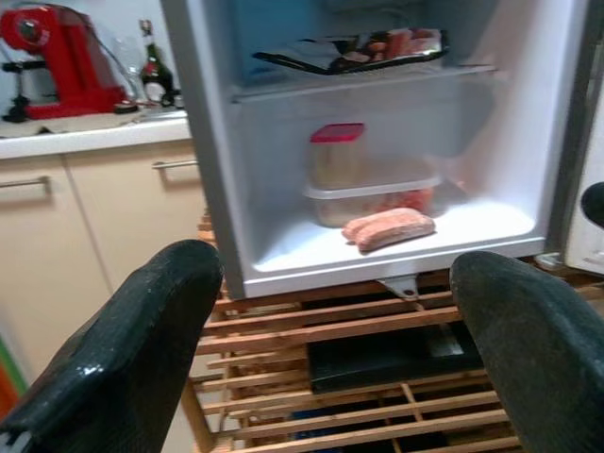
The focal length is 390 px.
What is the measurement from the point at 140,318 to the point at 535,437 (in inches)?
2.93

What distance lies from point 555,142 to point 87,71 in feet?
3.60

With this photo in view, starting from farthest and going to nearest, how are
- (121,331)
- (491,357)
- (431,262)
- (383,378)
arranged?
(383,378)
(431,262)
(491,357)
(121,331)

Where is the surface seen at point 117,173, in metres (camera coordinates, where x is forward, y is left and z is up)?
(0.825, 0.404, 0.113)

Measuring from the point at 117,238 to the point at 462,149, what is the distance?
747 millimetres

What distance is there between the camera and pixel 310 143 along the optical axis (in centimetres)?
52.0

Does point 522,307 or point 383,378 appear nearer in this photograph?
point 522,307

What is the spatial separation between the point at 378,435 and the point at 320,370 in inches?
4.75

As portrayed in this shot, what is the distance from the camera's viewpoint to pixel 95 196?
2.751 feet

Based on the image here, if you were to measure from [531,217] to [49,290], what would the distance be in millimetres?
1000

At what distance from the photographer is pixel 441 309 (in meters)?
0.44

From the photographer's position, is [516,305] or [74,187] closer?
[516,305]

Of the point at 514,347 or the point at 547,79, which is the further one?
the point at 547,79

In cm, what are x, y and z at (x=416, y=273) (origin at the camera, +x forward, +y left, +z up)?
(47.9, -13.9, -5.9)

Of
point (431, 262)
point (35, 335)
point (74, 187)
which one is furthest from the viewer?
point (35, 335)

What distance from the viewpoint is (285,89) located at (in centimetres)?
47.9

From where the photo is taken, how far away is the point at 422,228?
483 mm

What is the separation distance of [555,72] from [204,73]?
36.0cm

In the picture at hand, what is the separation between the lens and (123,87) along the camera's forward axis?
44.74 inches

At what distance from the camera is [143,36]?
109.9 centimetres

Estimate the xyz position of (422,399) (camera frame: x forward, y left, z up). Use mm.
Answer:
(565, -173, -257)

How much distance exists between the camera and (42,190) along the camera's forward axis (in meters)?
0.82

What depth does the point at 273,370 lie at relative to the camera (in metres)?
0.62
